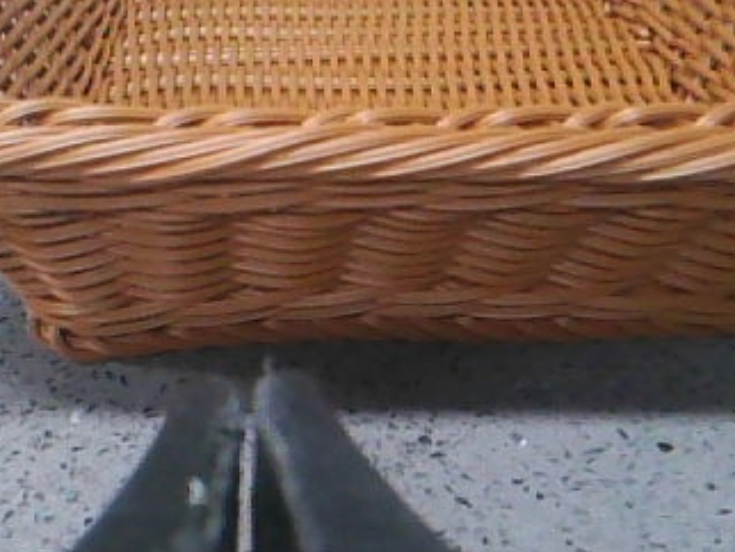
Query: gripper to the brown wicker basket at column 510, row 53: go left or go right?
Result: right
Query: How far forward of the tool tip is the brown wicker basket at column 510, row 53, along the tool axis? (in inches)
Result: 9.7
